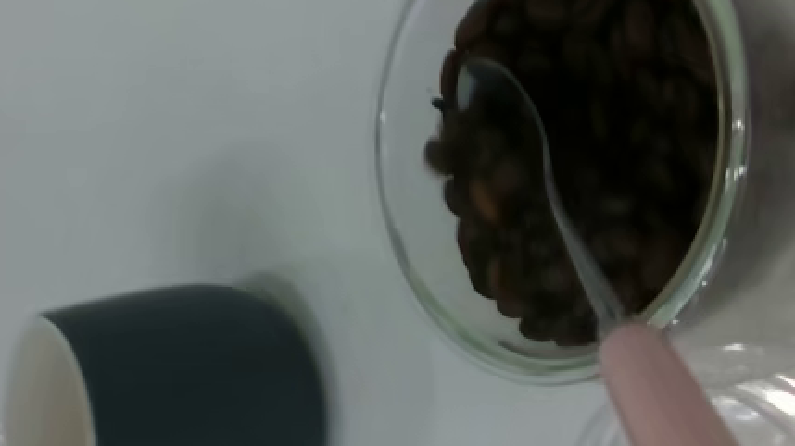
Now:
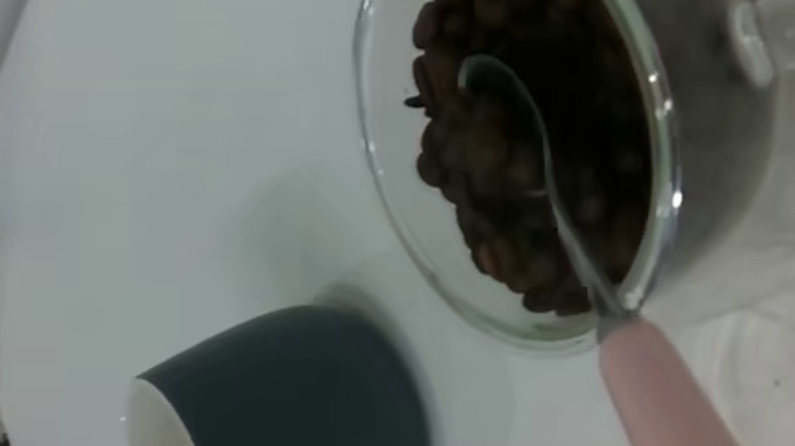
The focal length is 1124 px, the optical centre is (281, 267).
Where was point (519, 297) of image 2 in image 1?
[514, 322]
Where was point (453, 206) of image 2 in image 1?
[456, 218]
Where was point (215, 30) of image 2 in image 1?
out of view
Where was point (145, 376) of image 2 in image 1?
[48, 315]
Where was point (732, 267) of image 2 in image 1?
[704, 347]
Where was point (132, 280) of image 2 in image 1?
[31, 218]
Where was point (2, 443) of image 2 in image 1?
out of view
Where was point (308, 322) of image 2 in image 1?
[230, 303]
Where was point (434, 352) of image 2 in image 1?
[352, 364]
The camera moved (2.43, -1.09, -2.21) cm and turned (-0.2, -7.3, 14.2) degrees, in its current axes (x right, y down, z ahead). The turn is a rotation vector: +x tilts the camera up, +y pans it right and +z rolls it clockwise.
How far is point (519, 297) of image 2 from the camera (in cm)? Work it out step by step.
In image 1: (514, 322)
Lens distortion: small
With the camera's turn undone = (514, 322) rotated by (0.2, 7.3, -14.2) degrees = (673, 241)
Parallax in x = 673 - 519 = 154 px
Pixels from centre = 673 - 281 = 392 px
Depth = (focal length * move right - pixels from centre * move ahead) / parallax = (1124 * 2.43 - 392 * (-2.21)) / 154 = (2731.32 - (-866.32)) / 154 = 3597.64 / 154 = 23.4 cm
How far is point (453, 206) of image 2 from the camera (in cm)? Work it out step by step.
In image 1: (456, 218)
Lens distortion: small
With the camera's turn undone = (456, 218) rotated by (0.2, 7.3, -14.2) degrees = (586, 152)
Parallax in x = 586 - 453 = 133 px
Pixels from centre = 586 - 281 = 305 px
Depth = (focal length * move right - pixels from centre * move ahead) / parallax = (1124 * 2.43 - 305 * (-2.21)) / 133 = (2731.32 - (-674.05)) / 133 = 3405.37 / 133 = 25.6 cm
